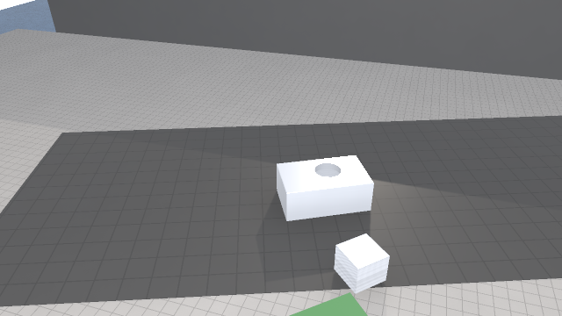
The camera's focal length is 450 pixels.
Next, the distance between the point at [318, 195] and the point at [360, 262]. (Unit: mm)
around 87 millimetres
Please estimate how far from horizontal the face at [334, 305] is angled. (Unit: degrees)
around 0 degrees
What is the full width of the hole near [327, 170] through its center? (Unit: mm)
around 24 millimetres
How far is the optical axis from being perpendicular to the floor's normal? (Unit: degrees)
around 31 degrees
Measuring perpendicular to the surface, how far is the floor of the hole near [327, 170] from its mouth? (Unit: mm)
around 6 millimetres
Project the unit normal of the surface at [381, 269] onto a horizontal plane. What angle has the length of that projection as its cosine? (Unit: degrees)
around 0 degrees
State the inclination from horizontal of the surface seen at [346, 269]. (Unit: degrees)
around 90 degrees
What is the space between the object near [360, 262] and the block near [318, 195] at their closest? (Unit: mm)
around 57 millimetres
